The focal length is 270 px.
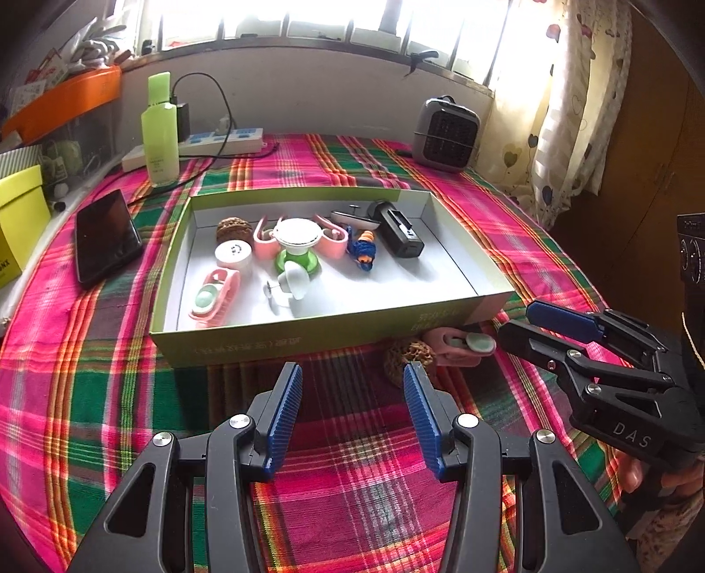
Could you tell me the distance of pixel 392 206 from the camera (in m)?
0.26

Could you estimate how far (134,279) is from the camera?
0.17 m

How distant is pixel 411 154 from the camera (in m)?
0.46

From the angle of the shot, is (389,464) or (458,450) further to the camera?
(389,464)

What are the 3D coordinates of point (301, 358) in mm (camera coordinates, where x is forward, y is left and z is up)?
(158, 31, -35)

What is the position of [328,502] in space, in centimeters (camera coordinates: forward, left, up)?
(10.6, 1.2, -10.0)

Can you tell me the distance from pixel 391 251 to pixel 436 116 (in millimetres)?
316

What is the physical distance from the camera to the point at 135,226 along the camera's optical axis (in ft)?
0.64

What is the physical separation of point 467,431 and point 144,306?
8.24 inches

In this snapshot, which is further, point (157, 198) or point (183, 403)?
point (157, 198)

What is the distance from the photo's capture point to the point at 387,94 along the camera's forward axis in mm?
503

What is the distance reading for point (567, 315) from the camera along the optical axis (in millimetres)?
138

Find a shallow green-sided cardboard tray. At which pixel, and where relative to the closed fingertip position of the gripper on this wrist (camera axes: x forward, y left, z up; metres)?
(273, 342), offset (0.009, 0.042, 0.012)

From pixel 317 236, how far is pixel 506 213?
0.36 metres

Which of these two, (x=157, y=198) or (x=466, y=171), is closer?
(x=157, y=198)

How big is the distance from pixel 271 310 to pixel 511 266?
25.3cm

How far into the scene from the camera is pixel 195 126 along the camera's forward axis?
0.43 metres

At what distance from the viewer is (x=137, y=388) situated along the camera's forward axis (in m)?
0.12
